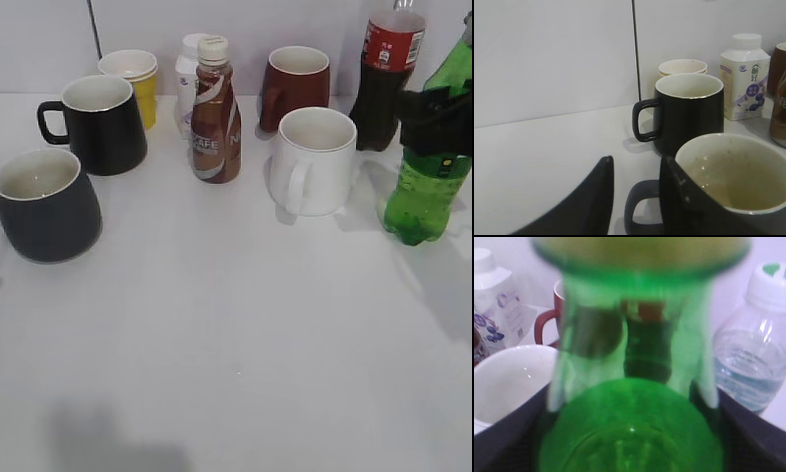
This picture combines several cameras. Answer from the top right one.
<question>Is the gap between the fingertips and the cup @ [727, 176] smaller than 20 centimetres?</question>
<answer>Yes</answer>
